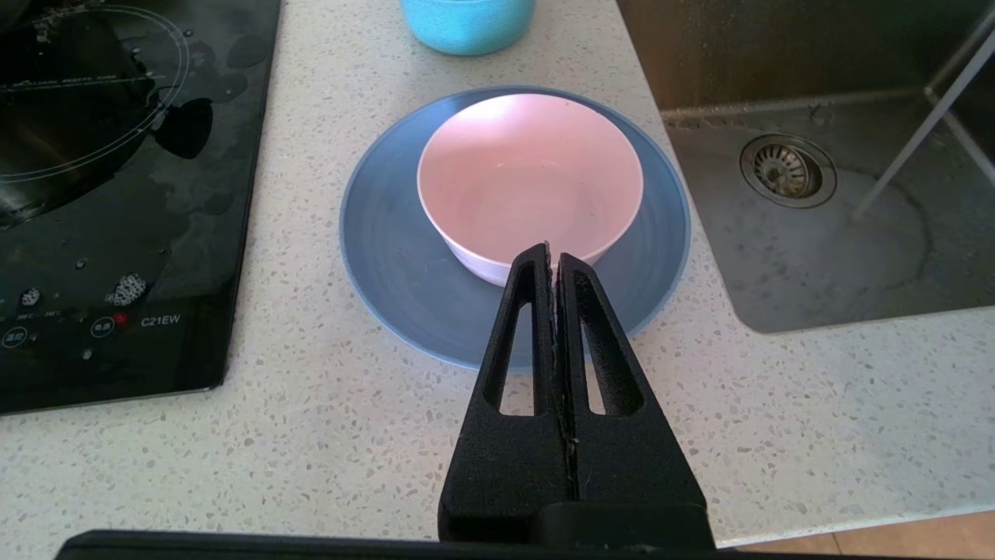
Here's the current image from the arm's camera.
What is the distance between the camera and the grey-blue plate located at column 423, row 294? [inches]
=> Roughly 10.3 inches.
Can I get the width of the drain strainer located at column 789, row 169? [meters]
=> Roughly 0.112 meters.
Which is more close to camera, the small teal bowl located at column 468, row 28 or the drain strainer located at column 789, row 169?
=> The small teal bowl.
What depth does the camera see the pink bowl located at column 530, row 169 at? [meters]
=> Roughly 0.308 meters.
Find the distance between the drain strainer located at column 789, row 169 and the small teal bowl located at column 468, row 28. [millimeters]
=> Roughly 449 millimeters.
